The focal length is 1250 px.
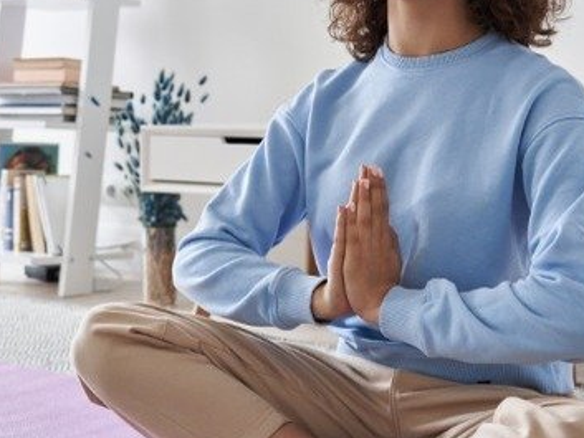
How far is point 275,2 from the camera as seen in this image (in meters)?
3.26

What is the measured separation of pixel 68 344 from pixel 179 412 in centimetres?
132

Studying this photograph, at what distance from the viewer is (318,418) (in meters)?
1.38

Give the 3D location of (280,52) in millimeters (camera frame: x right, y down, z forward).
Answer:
(-30, -438, 3254)

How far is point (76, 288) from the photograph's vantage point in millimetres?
3299

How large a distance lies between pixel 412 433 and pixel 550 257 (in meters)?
0.26

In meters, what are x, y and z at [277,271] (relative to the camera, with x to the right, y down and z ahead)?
(-0.02, 0.06, 1.38)

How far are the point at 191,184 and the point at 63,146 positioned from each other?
1.03 m

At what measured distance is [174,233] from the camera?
3.18m

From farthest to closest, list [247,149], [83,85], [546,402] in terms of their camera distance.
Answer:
[83,85]
[247,149]
[546,402]

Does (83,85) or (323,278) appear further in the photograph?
(83,85)

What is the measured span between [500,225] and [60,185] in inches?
87.7

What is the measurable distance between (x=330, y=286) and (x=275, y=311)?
0.09 m

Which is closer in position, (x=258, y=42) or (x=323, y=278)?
(x=323, y=278)

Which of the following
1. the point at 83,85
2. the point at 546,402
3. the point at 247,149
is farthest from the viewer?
the point at 83,85

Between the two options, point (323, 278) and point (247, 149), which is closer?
point (323, 278)

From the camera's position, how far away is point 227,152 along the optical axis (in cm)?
273

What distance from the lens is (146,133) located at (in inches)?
114

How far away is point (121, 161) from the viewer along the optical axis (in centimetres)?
362

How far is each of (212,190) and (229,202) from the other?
1266 mm

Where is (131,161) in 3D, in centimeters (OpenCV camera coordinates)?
(-44, -16, 338)

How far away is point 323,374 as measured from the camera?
4.53ft

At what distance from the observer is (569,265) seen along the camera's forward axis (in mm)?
1201
